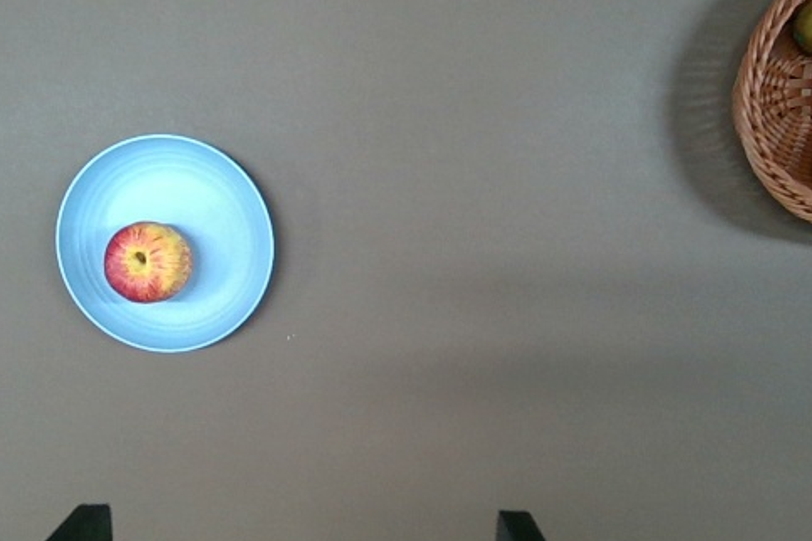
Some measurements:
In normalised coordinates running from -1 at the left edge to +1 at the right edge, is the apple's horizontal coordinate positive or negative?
negative
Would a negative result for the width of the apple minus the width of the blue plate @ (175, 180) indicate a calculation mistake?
no
